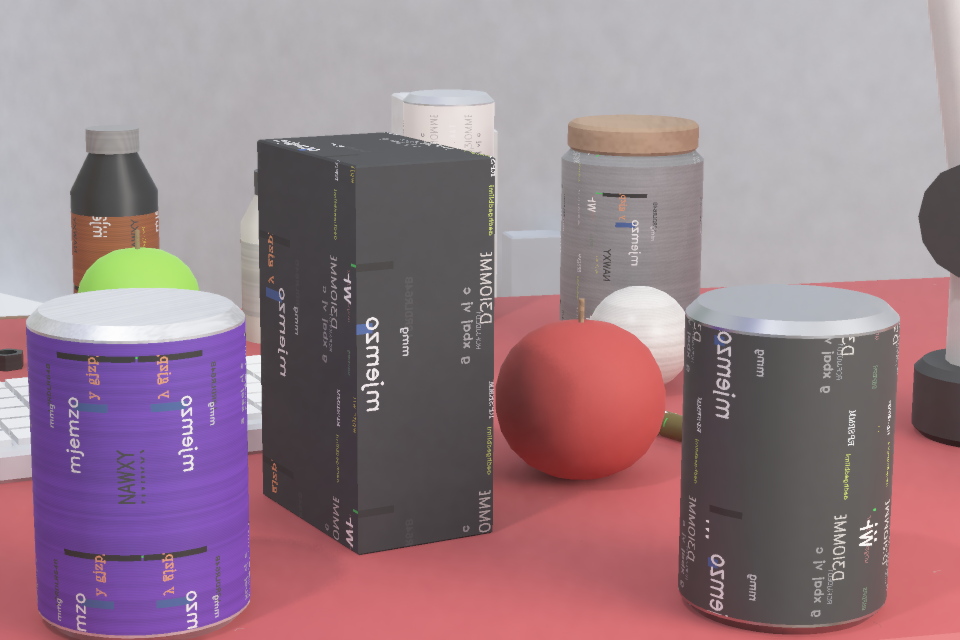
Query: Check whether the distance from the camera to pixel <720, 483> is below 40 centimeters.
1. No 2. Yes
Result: 1. No
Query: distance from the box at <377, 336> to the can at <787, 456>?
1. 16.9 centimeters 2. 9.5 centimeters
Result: 1. 16.9 centimeters
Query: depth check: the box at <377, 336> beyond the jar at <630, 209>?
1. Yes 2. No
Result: 2. No
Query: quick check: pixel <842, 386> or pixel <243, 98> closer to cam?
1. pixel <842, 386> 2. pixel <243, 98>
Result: 1. pixel <842, 386>
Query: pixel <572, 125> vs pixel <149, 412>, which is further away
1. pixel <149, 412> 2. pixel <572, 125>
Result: 2. pixel <572, 125>
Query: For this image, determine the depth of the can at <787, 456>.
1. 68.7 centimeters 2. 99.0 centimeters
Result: 1. 68.7 centimeters
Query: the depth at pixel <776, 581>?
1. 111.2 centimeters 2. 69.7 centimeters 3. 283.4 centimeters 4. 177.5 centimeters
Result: 2. 69.7 centimeters
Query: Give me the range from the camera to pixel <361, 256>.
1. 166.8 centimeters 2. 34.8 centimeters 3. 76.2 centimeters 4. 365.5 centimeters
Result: 3. 76.2 centimeters
